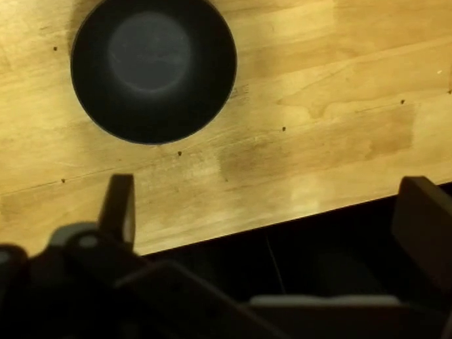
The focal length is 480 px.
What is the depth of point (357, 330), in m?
0.09
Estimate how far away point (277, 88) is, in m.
0.57
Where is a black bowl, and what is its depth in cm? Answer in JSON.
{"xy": [153, 54], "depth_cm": 52.3}
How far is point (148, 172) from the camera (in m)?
0.60
